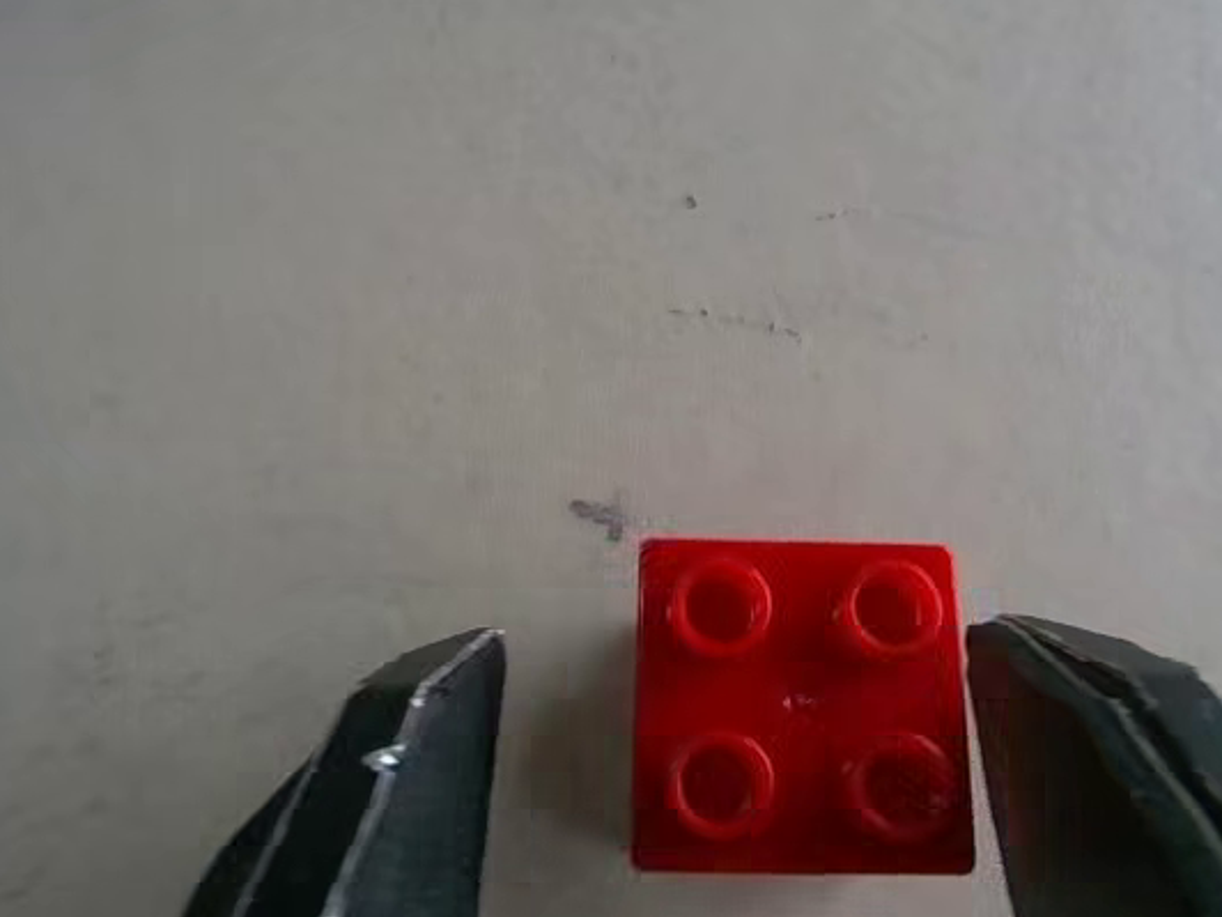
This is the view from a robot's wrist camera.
1. How wide does the hand have to open to take the red cube?
3.5 centimetres
